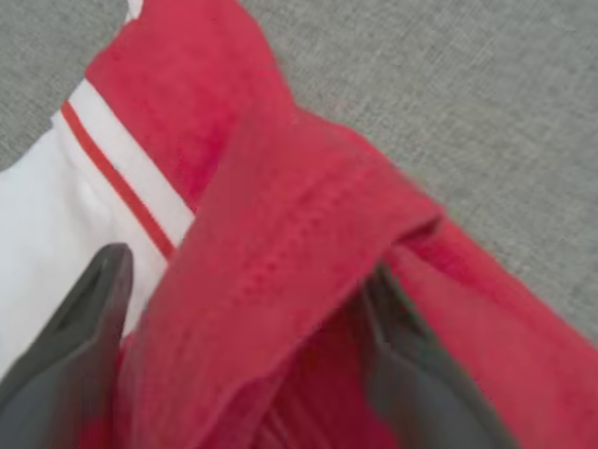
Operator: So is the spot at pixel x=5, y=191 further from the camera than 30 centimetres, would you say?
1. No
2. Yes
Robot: 1
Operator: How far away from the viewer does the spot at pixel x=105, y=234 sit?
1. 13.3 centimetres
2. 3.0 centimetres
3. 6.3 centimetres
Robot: 1
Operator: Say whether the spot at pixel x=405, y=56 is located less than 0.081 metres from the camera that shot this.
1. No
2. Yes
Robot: 1
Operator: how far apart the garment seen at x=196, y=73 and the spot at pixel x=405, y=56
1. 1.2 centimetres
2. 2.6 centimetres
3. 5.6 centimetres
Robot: 3
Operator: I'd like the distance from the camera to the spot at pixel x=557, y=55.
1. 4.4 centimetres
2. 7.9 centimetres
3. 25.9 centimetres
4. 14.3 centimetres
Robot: 4
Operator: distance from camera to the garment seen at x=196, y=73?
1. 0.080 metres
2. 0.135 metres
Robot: 2
